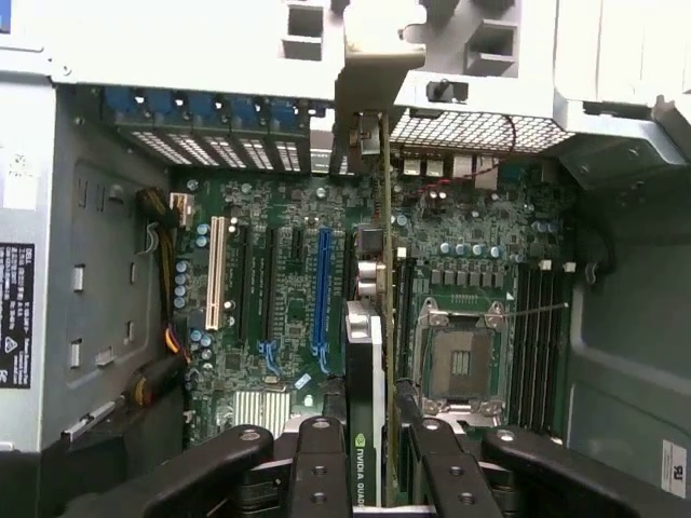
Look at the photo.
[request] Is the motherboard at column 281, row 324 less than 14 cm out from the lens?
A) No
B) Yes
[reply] A
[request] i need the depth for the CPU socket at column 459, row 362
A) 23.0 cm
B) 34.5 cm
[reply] B
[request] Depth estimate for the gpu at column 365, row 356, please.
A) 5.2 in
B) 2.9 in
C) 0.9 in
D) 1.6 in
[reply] A
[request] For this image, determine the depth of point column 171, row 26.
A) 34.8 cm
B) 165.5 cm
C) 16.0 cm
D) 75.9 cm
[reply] A
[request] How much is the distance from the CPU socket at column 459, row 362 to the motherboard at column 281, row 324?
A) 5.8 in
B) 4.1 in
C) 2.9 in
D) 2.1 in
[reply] A
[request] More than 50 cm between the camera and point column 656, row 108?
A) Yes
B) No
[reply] B
